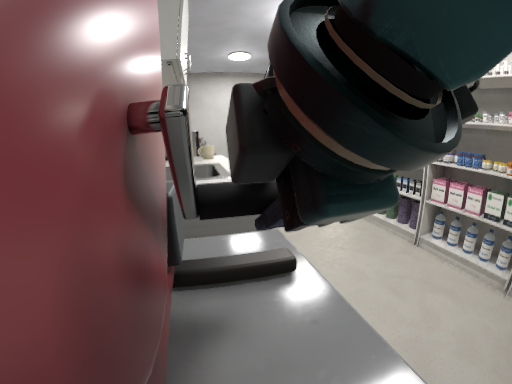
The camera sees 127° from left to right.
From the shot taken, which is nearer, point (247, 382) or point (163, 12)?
point (247, 382)

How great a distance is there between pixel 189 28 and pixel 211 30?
280 mm

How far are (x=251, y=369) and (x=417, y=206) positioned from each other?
8.379 feet

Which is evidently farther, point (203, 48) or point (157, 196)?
point (203, 48)

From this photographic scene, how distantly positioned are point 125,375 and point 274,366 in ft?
0.480

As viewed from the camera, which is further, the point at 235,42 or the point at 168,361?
the point at 235,42

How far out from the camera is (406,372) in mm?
120

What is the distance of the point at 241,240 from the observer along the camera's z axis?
0.411m

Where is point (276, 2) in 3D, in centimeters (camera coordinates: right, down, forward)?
(20.3, -188.0, 174.9)

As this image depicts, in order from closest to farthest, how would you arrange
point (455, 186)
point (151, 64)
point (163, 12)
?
point (151, 64)
point (163, 12)
point (455, 186)

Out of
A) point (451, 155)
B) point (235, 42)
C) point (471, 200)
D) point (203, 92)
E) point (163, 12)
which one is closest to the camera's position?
point (163, 12)

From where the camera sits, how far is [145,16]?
0.334 feet

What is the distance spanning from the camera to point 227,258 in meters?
0.296

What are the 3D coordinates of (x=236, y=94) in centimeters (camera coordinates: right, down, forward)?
(-0.7, -3.7, 8.1)

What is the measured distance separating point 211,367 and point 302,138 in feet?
0.625

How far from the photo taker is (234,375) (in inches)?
5.68

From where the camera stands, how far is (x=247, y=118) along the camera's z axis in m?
0.078

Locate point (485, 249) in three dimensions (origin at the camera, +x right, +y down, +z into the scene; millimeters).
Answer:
(1930, 484, 1213)

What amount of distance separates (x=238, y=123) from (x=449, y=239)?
2.449 metres

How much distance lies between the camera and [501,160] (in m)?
1.180

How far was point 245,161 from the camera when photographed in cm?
8.2

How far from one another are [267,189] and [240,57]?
3.752 m

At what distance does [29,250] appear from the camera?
0.085 ft
